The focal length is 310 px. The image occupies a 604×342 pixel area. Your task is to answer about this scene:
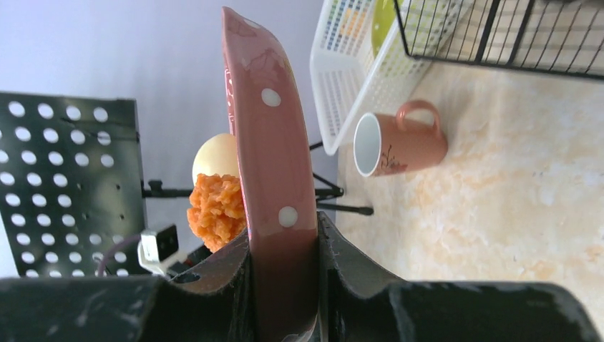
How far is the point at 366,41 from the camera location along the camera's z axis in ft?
1.979

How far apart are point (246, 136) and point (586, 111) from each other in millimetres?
285

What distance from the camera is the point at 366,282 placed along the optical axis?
0.222 ft

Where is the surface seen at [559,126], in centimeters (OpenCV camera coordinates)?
(22.2, -3.9, 26.4)

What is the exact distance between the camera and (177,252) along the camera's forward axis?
1.388ft

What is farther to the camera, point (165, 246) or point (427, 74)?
point (427, 74)

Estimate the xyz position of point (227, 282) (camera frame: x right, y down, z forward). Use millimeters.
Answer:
(-15, 23, 64)

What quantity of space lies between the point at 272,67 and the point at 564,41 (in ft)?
0.917

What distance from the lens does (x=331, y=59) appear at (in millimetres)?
641

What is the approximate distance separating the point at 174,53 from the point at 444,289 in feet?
2.698

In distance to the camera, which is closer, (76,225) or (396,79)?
(396,79)

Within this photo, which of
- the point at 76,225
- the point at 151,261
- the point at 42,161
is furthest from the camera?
the point at 76,225

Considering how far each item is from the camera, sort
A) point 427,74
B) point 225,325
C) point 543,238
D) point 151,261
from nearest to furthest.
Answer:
point 225,325 < point 543,238 < point 151,261 < point 427,74

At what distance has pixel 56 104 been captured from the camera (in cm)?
52.3

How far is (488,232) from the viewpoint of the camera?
0.335 m

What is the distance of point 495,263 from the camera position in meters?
0.326

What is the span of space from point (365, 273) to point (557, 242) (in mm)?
281

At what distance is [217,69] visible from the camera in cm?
75.8

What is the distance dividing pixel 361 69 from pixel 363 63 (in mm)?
12

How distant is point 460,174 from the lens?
1.241 feet

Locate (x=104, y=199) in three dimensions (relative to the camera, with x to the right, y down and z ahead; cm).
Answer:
(-37.9, 5.4, 58.9)
